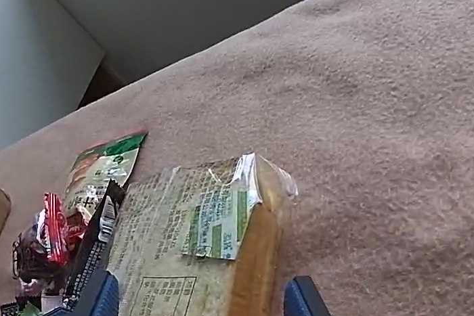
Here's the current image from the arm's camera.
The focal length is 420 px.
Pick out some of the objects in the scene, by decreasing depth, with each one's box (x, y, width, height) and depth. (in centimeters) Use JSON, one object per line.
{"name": "green snack bag", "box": [63, 132, 84, 98], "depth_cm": 29.5}
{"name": "red snack packet", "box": [41, 193, 29, 73], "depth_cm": 24.2}
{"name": "black snack packet", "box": [64, 181, 62, 127], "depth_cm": 21.3}

